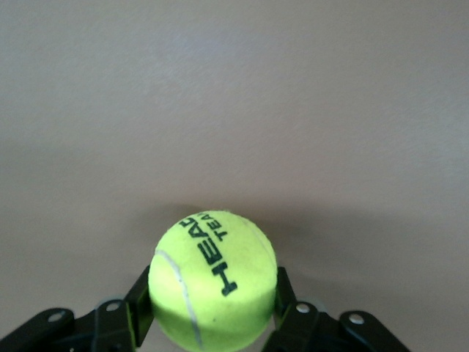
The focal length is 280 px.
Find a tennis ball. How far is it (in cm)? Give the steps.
Pixel: (212, 275)
Edges: (149, 281), (275, 281)
Apparent size = 275 − 149 = 126 px
True size ≈ 5.8 cm
Distance from the camera = focal length × true size ÷ apparent size = 280 × 5.8 ÷ 126 = 12.9 cm
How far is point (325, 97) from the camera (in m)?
0.165
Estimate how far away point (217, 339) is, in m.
0.119
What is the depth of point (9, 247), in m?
0.170
